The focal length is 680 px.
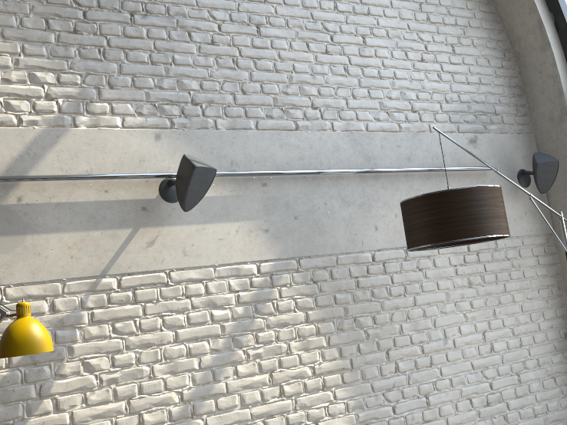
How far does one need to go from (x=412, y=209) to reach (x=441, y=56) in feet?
5.90

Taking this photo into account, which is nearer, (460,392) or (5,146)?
(5,146)

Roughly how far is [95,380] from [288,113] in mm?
1907

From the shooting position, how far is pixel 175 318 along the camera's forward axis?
3.64m

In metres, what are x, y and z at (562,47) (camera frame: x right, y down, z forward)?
(2.13, -1.26, 5.09)

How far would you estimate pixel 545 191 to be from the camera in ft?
16.2

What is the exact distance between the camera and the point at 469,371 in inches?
178

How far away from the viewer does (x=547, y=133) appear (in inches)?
203

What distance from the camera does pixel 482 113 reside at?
504cm

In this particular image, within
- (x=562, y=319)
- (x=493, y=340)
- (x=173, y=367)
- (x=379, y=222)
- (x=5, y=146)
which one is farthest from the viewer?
(x=562, y=319)

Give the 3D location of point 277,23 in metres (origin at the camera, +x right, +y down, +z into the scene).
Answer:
(-0.04, -1.21, 4.29)

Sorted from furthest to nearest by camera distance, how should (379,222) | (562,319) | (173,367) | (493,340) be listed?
(562,319), (493,340), (379,222), (173,367)

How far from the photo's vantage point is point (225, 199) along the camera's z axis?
390cm

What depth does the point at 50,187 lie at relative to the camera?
345 centimetres

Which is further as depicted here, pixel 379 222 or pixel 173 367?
pixel 379 222

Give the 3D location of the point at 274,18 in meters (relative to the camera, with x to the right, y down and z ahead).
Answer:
(-0.06, -1.24, 4.28)

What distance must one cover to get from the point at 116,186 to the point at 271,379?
1.37 m

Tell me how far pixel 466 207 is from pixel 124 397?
1968mm

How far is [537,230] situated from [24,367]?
3660 mm

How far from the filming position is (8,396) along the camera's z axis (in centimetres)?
321

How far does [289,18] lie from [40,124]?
68.8 inches

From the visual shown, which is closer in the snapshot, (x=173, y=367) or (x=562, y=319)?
(x=173, y=367)

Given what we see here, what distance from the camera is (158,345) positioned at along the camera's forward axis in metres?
3.58
